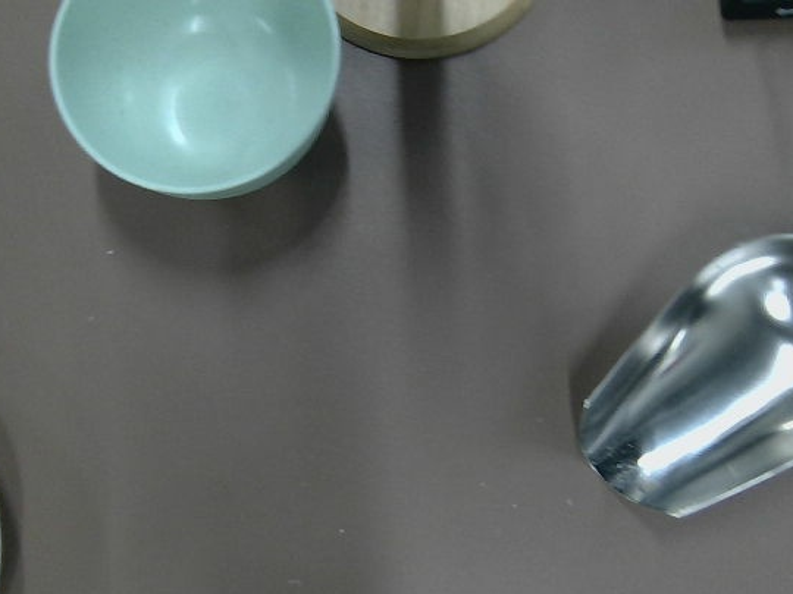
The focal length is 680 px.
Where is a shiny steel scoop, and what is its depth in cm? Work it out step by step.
Position in the image: (729, 392)
Endpoints: (685, 289), (777, 473)
Apparent size = sqrt((777 - 685)^2 + (473 - 289)^2) = 206 px
Actual size: about 9.5 cm
Depth = focal length * actual size / apparent size = 680 * 9.5 / 206 = 31.4 cm
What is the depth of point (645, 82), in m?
0.362
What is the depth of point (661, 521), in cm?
33.8
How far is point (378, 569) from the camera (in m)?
0.340
